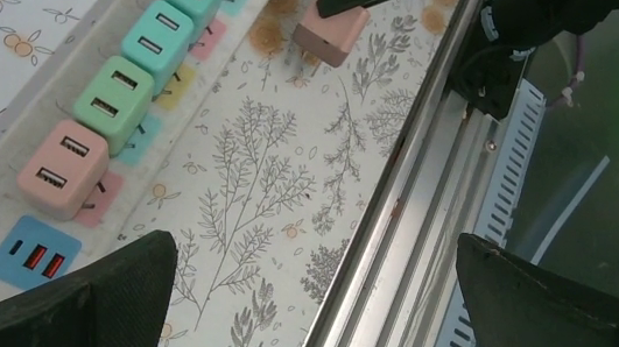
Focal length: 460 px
Query: left/right distance from the fingertips to the aluminium rail near x=408, y=218
Measure in mm.
Result: The lateral shift required before the jaws line up with the aluminium rail near x=408, y=218 is 78 mm right.
Query: How far forward, along the gripper's axis, is the aluminium rail near x=408, y=218 from the tips of the jaws in mm?
Result: For the fingertips to be even with the aluminium rail near x=408, y=218, the arm must advance 141 mm.
